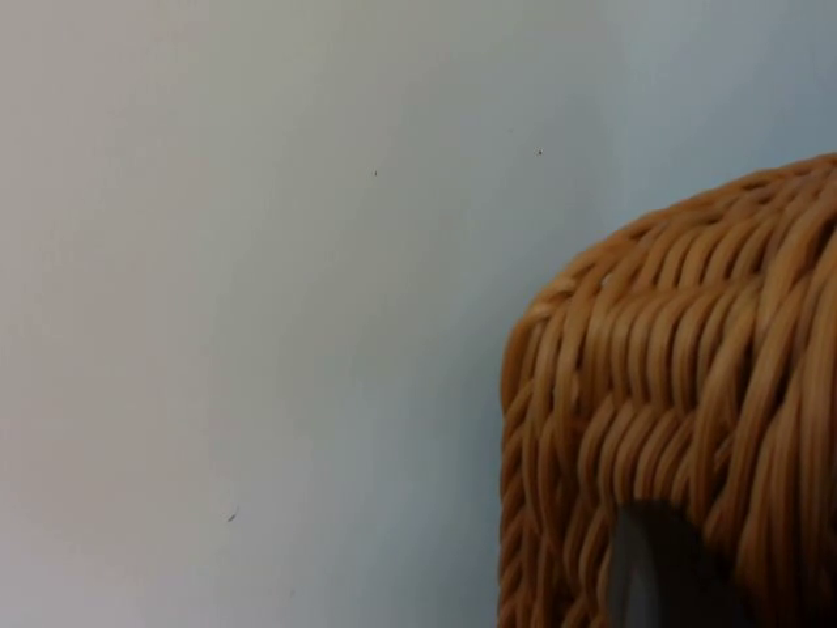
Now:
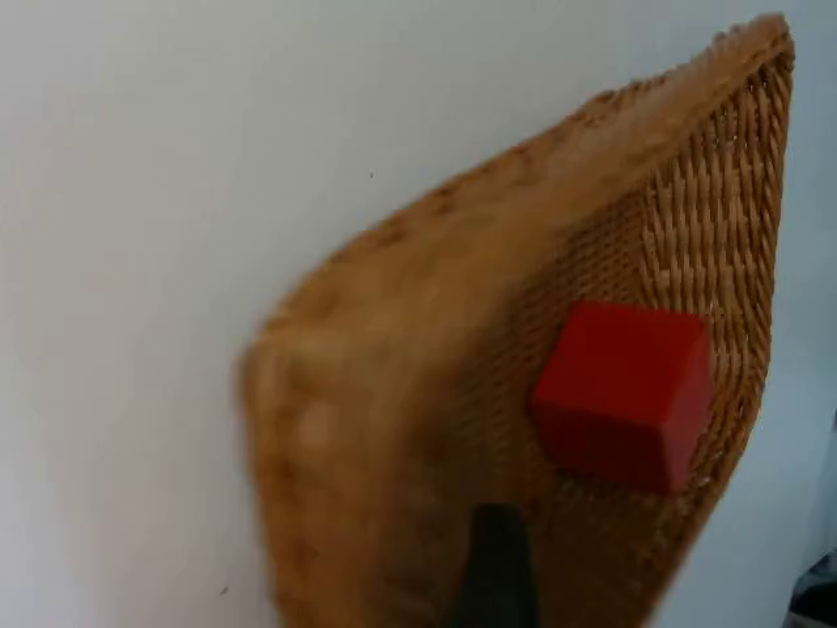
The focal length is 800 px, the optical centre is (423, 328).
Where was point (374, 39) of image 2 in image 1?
[374, 51]
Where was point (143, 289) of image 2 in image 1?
[165, 241]
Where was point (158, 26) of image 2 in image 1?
[191, 27]
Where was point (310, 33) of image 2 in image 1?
[319, 41]
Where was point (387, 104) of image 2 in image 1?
[384, 106]
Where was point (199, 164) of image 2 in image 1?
[218, 142]
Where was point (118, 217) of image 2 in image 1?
[149, 179]
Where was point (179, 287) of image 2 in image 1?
[196, 243]
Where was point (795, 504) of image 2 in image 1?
hidden
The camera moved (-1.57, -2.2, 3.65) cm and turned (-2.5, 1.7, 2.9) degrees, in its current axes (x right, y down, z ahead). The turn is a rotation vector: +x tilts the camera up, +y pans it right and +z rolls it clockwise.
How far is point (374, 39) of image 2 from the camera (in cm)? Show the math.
In image 1: (374, 51)
Lens distortion: small
Without the rotation = (374, 51) rotated by (2.5, -1.7, -2.9) degrees = (334, 14)
Parallax in x = 334 - 374 = -40 px
Pixels from centre = 334 - 423 = -89 px
Depth = (focal length * move right - pixels from centre * move ahead) / parallax = (800 * (-1.57) - (-89) * 3.65) / (-40) = (-1256 - (-324.85)) / (-40) = -931.15 / (-40) = 23.3 cm
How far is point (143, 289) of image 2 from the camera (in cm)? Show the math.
In image 1: (165, 241)
Lens distortion: small
Without the rotation = (165, 241) rotated by (2.5, -1.7, -2.9) degrees = (132, 218)
Parallax in y = 218 - 289 = -71 px
Pixels from centre = 218 - 328 = -110 px
Depth = (focal length * move down - pixels from centre * move ahead) / parallax = (800 * (-2.2) - (-110) * 3.65) / (-71) = (-1760 - (-401.5)) / (-71) = -1358.5 / (-71) = 19.1 cm
